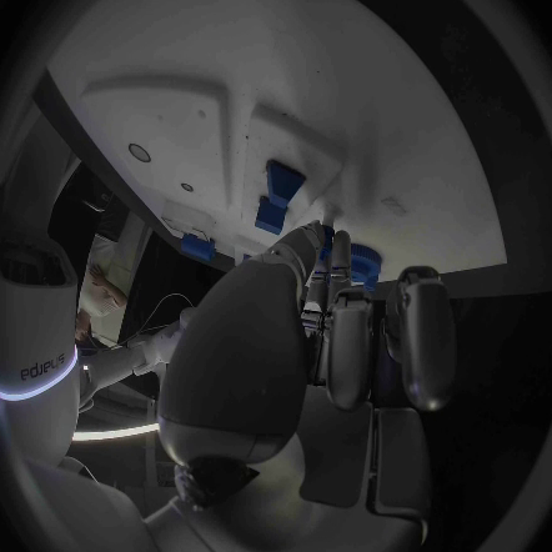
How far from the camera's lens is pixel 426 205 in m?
0.08

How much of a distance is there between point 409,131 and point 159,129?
14.3 centimetres

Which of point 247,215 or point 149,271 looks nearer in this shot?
point 247,215

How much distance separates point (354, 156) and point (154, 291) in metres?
1.78

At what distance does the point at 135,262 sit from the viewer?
1.43 meters

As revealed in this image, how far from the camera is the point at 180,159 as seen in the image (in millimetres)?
108

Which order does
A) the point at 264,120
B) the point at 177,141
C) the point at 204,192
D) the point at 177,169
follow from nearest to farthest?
the point at 264,120 → the point at 177,141 → the point at 177,169 → the point at 204,192

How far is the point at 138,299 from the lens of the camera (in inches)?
53.86

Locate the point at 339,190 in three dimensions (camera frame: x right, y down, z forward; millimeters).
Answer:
(43, -48, 106)

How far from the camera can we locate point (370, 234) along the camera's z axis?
13.6cm

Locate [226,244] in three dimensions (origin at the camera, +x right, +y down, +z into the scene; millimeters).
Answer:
(-92, -48, 308)

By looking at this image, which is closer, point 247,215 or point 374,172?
point 374,172

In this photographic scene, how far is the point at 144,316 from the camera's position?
1302 millimetres

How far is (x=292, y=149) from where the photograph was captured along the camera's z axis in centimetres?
7.9

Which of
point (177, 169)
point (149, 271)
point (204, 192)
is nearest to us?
point (177, 169)

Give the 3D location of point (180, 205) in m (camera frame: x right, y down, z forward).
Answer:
(-0.130, -0.077, 0.203)

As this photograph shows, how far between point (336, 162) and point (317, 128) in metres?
0.02

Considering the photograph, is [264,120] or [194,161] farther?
[194,161]

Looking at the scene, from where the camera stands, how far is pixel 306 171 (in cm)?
9.1

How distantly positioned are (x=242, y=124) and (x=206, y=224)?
14.9 cm

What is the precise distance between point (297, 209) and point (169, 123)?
104mm

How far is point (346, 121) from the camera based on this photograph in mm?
64
